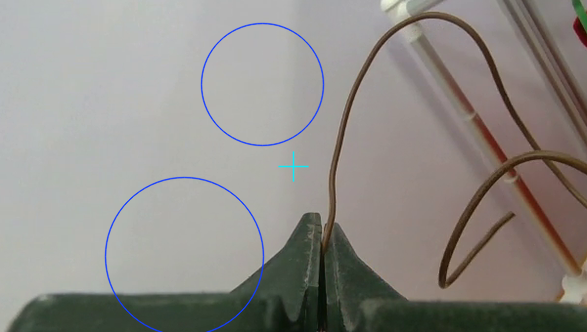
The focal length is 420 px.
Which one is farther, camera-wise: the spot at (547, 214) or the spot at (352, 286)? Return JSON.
{"result": "spot at (547, 214)"}
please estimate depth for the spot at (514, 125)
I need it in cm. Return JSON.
{"result_cm": 62.9}
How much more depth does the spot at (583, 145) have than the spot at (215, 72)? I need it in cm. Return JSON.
{"result_cm": 19.0}
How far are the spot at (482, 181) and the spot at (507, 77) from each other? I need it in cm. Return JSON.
{"result_cm": 16.4}
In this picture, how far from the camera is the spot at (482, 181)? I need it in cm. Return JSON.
{"result_cm": 61.9}
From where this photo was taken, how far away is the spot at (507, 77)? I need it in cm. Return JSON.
{"result_cm": 62.5}
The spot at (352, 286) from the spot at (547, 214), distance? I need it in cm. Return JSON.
{"result_cm": 69.2}
